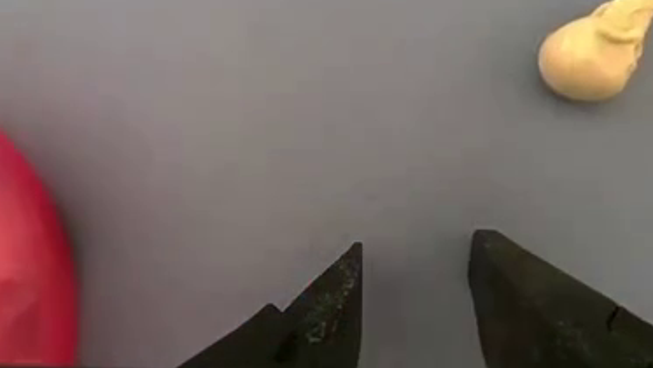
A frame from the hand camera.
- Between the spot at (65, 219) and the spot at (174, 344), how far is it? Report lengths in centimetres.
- Measured point to point, the spot at (174, 344) and the spot at (65, 219) are 3.4 cm apart.
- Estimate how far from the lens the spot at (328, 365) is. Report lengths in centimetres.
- From where the picture was taken, the spot at (328, 365) is about 6.6 cm away.
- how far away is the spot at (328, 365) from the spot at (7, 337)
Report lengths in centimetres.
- Taking depth into account, the spot at (7, 337) and the spot at (328, 365) are 4.9 cm apart.
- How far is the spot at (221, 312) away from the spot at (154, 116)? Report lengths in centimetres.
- The 3D distance between the spot at (221, 312) and the spot at (154, 116) comes to 4.2 cm.
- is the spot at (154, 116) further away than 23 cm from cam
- No.
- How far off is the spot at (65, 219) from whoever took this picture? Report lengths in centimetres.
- The spot at (65, 219) sits 11.8 cm from the camera.
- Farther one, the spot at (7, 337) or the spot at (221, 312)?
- For the spot at (7, 337) versus the spot at (221, 312), the deeper object is the spot at (221, 312).
